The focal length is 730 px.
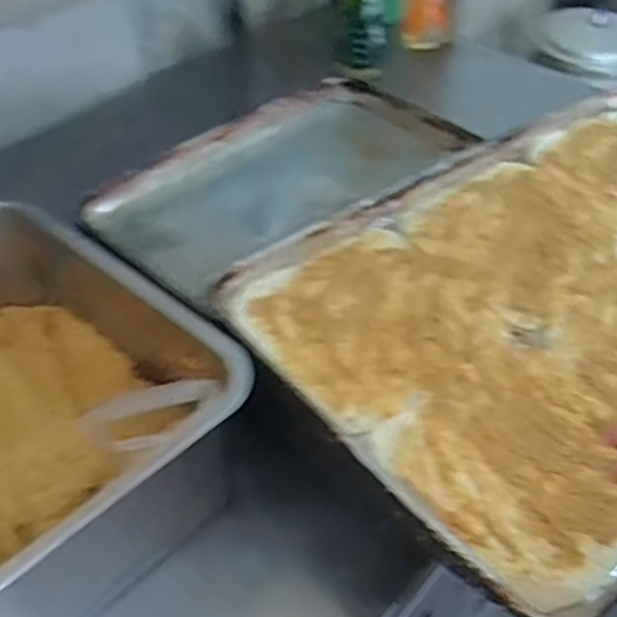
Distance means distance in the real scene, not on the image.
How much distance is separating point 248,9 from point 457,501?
1032 millimetres

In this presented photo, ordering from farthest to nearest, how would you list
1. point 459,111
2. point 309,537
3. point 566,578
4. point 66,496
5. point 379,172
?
1. point 459,111
2. point 379,172
3. point 309,537
4. point 66,496
5. point 566,578

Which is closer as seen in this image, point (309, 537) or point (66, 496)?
point (66, 496)

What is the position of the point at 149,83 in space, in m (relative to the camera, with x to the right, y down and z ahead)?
(-0.221, -0.314, 1.116)

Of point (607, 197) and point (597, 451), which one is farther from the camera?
point (607, 197)

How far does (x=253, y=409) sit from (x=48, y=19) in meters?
0.68

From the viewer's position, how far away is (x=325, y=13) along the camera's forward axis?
1386 mm

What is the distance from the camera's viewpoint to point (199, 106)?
120.6cm

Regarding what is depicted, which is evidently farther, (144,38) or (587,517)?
(144,38)

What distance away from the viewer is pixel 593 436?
1.727ft

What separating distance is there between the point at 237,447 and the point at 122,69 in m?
0.71

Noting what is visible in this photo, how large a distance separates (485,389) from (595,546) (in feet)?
0.49

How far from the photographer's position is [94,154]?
110.0 cm

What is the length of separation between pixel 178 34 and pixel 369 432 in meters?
0.87

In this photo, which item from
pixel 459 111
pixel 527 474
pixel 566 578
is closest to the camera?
pixel 566 578

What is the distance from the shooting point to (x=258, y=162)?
89.5cm

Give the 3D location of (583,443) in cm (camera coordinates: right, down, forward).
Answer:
(20.6, 10.1, 52.1)

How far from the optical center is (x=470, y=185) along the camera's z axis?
754 millimetres

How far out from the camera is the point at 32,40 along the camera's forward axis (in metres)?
1.06

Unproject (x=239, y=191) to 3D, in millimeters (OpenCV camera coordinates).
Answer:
(-76, -133, 886)

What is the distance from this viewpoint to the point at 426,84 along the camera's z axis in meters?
1.26

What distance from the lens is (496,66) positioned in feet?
4.06

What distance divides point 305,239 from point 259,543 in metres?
0.28
